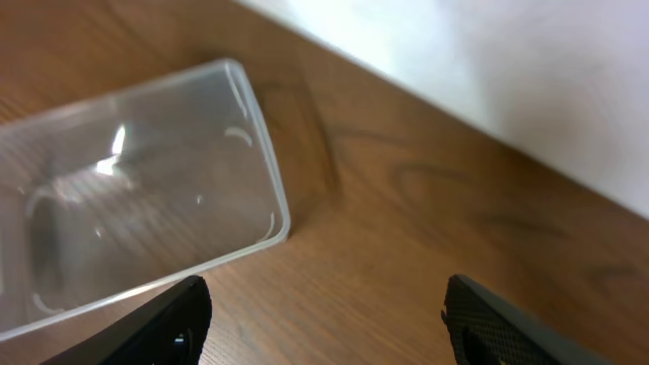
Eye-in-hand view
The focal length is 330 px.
Q: how far is the container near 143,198 off the gripper centerline, left or right (inches)? No need to be exact. Digits only. Use signs: + is left.
A: +8
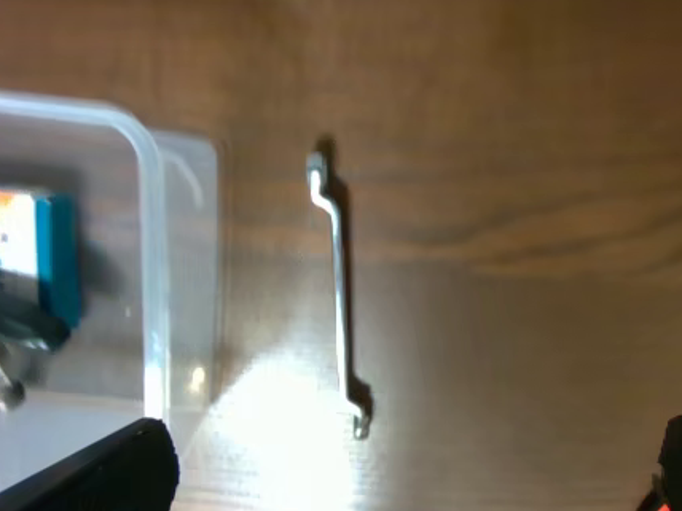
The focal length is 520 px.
Q: how far is the wrench near 319,171 off the gripper centerline, left or right (inches)? No need to be exact. Digits only. Use signs: + is left.
A: +2
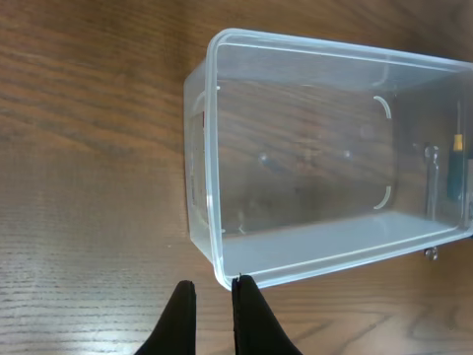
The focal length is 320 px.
Q: how far is the container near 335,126 off the gripper centerline, left or right (inches)? No need to be exact. Digits only. Use signs: + is left.
A: -5
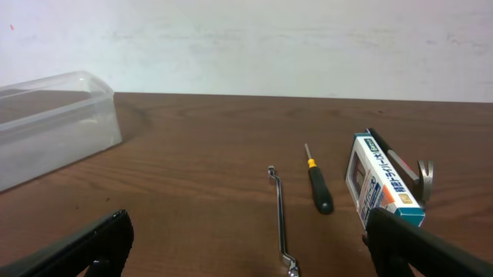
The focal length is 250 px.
Q: how far is the black-and-yellow screwdriver off the gripper centerline, left or right (inches)? No need to be exact. Digits only. Count left as positive.
A: -4
